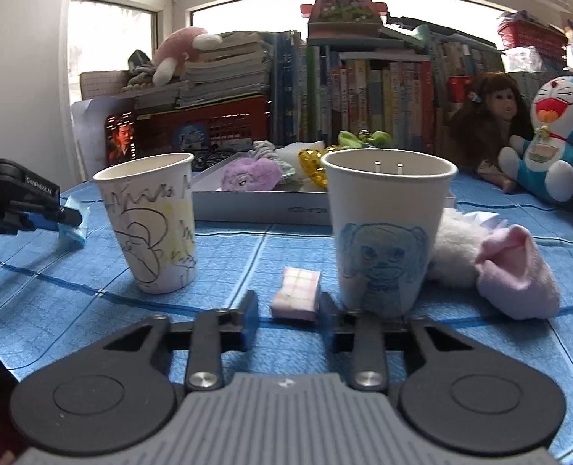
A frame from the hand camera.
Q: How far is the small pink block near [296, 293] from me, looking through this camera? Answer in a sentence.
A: The small pink block near [296, 293] sits about 0.157 m away.
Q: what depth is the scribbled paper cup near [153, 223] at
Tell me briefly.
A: 0.168 m from the camera.
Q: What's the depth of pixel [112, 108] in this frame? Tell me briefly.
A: 0.569 m or so.
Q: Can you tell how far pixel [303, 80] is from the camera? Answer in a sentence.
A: Pixel [303, 80] sits about 0.546 m away.
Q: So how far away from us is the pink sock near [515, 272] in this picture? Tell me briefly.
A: Estimated at 0.128 m.
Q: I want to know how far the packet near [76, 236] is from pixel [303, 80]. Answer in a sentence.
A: The distance is about 0.517 m.
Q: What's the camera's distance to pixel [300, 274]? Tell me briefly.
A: About 0.167 m.
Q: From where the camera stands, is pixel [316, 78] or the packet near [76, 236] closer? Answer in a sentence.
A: The packet near [76, 236] is closest.
